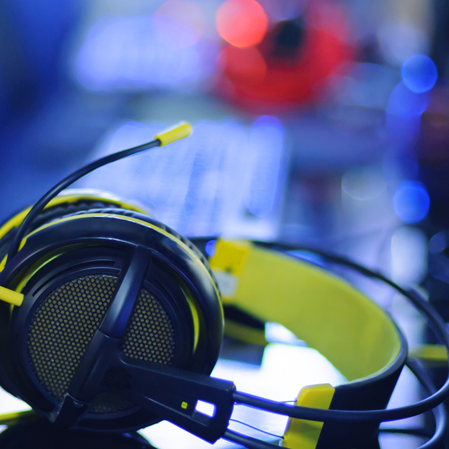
<question>camera to the black ear cup at (84, 301) distance pls</question>
<answer>37.2 cm</answer>
<question>How far is the blurred keyboard at (205, 177) from me, looking through this camera?</question>
<answer>73.4 cm</answer>
<question>The red blurred object at (289, 59) is how far from the camera?</question>
<answer>95.6 cm</answer>
<question>How far is it from the black ear cup at (84, 301) over to the red blurred object at (289, 59)?</question>
<answer>64.9 cm</answer>
